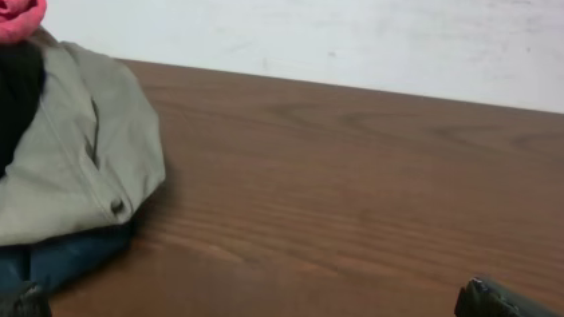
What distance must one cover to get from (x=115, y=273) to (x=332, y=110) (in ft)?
1.126

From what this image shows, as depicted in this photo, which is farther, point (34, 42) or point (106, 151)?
point (34, 42)

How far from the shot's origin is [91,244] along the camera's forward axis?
26.4cm

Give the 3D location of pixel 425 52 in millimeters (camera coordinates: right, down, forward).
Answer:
(190, -141, 589)

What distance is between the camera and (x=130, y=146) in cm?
28.8

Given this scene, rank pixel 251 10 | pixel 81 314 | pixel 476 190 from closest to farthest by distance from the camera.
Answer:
1. pixel 81 314
2. pixel 476 190
3. pixel 251 10

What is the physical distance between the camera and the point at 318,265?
1.092 ft

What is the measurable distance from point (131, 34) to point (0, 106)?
0.380 metres

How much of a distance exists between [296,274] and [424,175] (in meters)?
0.197

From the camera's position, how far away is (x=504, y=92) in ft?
2.010

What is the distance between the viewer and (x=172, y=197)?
0.378 m

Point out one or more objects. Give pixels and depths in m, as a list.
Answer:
- dark blue garment [51,262]: 0.248 m

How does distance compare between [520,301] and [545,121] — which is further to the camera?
[545,121]

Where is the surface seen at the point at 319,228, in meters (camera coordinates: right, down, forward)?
(0.031, 0.058, 0.368)

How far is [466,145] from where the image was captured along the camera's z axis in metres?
0.516

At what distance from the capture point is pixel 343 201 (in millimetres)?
401

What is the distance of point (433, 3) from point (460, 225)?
30.4 cm

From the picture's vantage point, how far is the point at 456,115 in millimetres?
579
